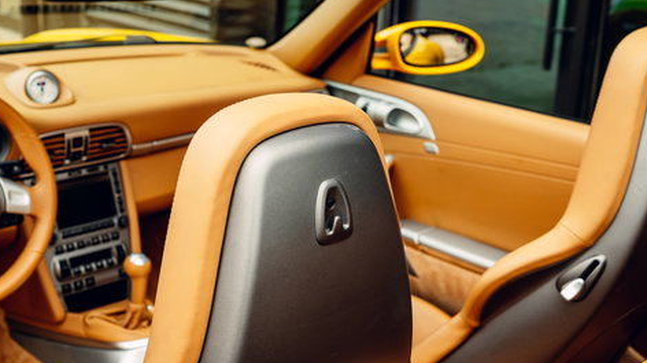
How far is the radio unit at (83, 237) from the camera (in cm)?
202.0
